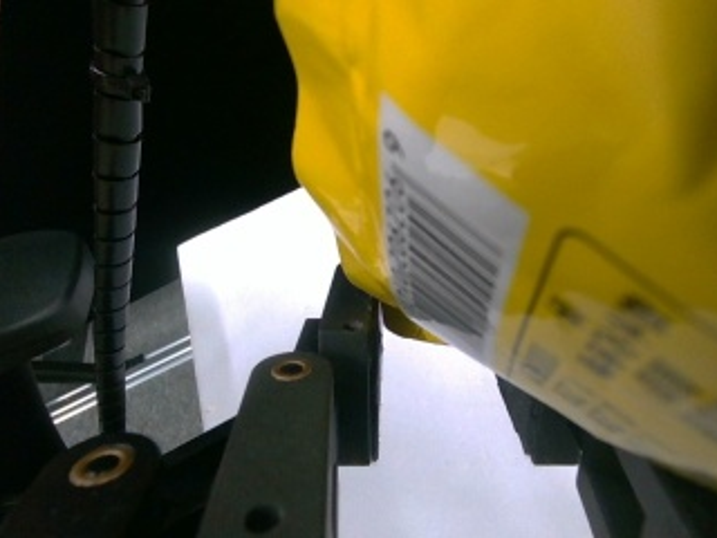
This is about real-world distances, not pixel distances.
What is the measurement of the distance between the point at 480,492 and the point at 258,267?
198mm

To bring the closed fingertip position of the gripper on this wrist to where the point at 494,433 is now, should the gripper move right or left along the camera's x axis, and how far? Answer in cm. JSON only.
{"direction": "right", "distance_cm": 4.1}

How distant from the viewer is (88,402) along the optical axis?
1.164 meters

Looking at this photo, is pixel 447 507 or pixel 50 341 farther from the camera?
pixel 50 341

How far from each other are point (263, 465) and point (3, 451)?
30.2 cm

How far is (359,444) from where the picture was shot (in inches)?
3.41

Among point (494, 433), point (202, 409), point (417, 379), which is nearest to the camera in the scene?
point (494, 433)

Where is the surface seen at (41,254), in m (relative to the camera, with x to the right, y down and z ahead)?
(-0.158, -0.007, 0.256)

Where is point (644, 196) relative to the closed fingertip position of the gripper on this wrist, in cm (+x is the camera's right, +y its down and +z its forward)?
(0.5, -1.2, -7.3)

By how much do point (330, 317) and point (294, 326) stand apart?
20.1 cm

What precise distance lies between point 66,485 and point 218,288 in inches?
10.65

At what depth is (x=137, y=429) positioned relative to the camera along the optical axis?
1.096 meters

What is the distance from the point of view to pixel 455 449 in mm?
207

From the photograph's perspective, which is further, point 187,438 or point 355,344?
point 187,438

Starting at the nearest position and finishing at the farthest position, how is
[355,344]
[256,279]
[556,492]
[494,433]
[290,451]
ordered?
[290,451], [355,344], [556,492], [494,433], [256,279]

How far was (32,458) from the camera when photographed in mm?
299

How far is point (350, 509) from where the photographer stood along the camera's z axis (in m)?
0.205

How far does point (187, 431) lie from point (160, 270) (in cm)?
35.2

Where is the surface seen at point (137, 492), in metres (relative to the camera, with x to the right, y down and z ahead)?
(-0.026, 0.026, 0.060)

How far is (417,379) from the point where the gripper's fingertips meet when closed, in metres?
0.134

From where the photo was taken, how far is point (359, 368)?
0.083m

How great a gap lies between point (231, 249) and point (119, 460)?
290 millimetres

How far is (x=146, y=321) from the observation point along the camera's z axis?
4.227 feet

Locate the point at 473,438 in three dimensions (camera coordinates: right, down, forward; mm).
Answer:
(50, 74, 208)

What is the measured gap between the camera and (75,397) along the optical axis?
1187 millimetres

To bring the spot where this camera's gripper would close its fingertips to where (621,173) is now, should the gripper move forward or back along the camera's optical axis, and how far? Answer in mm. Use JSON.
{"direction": "back", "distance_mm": 73}

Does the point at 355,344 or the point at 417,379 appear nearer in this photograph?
the point at 355,344
